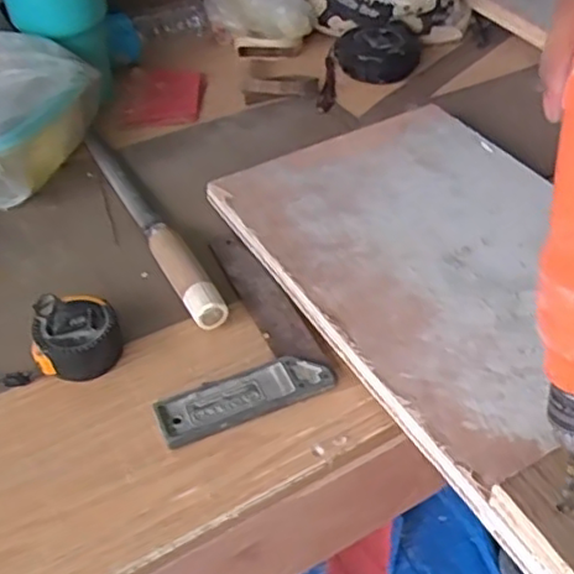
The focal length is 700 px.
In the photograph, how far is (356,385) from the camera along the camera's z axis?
0.498 metres

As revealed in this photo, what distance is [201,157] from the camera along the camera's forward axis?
69.1cm

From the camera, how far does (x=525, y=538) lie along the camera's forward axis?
37.1 cm

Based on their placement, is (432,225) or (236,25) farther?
(236,25)

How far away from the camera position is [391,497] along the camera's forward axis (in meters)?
0.552

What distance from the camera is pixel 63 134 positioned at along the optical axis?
67.4cm

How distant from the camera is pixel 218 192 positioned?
62.2 centimetres

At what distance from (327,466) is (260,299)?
0.150 m

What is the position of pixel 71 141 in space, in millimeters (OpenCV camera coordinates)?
(-211, -142, 693)

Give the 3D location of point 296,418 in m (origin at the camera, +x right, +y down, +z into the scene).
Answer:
(0.006, 0.090, 0.479)

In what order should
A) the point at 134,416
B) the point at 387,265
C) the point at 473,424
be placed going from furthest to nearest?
the point at 387,265, the point at 134,416, the point at 473,424

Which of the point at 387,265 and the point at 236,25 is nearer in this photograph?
the point at 387,265

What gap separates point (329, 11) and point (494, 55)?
0.201 m

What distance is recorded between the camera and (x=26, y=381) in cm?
50.4

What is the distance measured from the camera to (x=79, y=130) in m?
0.706

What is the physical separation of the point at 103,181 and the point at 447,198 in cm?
32.1

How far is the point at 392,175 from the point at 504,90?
231 millimetres

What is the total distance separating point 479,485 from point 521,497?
3.2 centimetres

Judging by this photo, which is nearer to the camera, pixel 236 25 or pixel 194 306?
pixel 194 306

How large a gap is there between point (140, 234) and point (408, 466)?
0.297m

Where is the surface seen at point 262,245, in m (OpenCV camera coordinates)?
(-0.019, -0.033, 0.566)

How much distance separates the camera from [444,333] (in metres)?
0.490

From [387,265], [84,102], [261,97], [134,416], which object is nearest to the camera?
[134,416]
